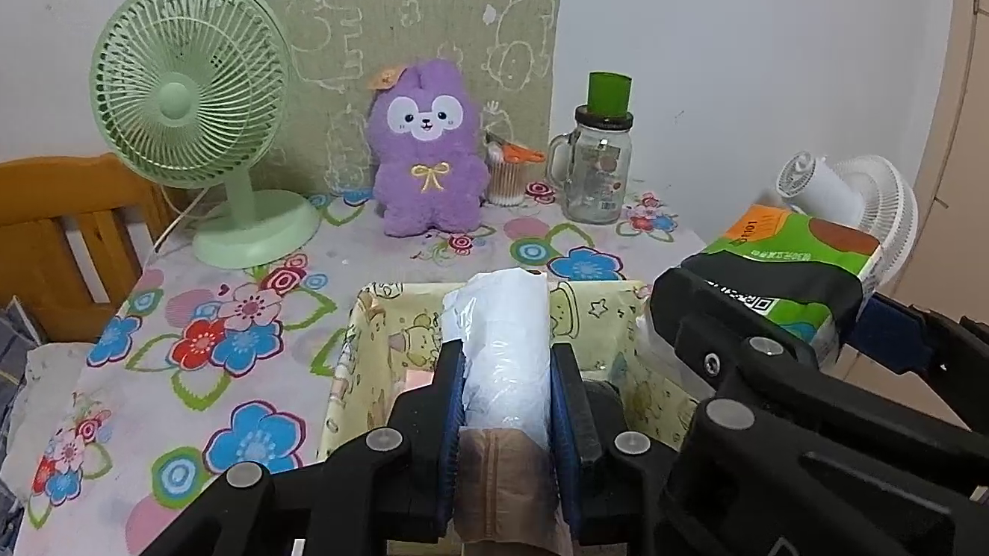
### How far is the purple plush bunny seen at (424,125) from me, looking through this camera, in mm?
513 millimetres from the camera.

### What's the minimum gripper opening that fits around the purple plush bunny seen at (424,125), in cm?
About 12.3 centimetres.

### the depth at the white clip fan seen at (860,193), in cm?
About 61.8 centimetres.

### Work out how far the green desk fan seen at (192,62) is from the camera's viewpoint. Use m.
Roughly 0.306 metres from the viewpoint.

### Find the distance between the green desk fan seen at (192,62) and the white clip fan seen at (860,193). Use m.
Somewhere around 0.942 metres.

